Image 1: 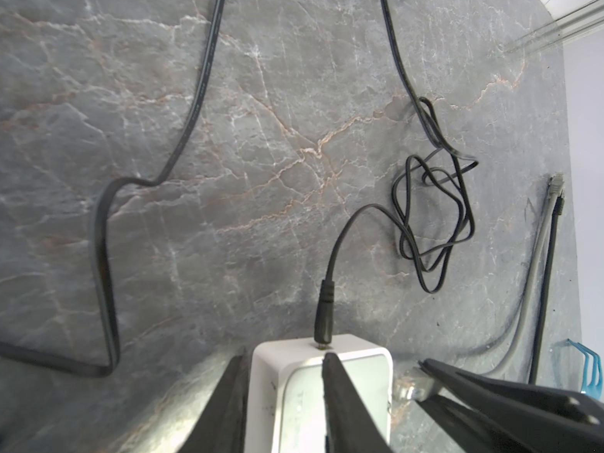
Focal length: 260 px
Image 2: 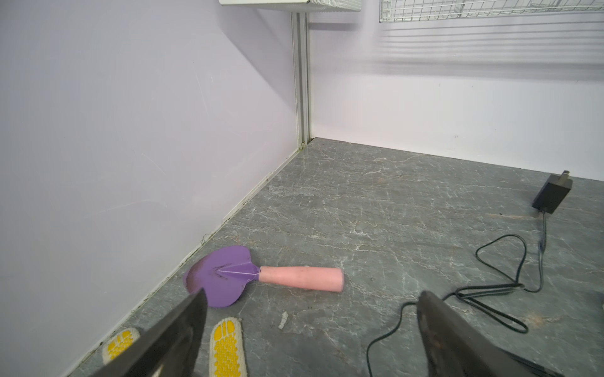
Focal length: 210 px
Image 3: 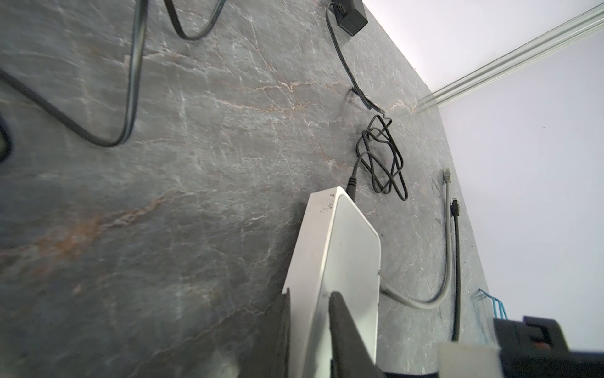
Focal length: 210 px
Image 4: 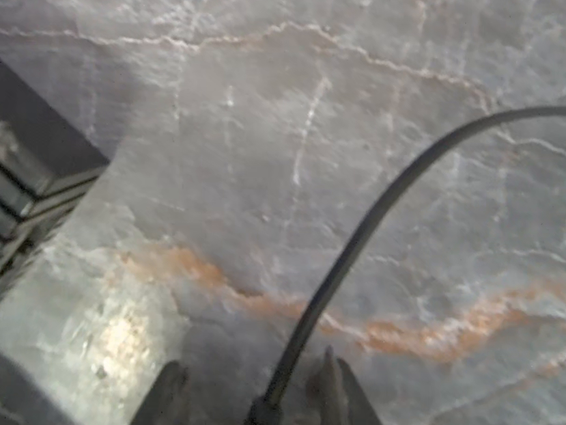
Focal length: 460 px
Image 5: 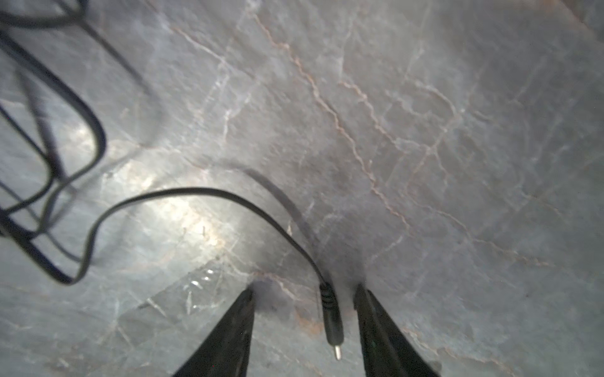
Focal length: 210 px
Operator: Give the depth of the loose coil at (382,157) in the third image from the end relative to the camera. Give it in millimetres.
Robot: 263
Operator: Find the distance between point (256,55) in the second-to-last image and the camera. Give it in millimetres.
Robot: 93
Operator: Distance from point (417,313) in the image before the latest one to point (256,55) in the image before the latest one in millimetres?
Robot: 61
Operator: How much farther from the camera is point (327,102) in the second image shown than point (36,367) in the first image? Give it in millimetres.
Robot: 533
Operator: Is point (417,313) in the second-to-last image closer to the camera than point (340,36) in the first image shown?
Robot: yes
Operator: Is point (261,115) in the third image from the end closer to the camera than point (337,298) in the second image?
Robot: yes
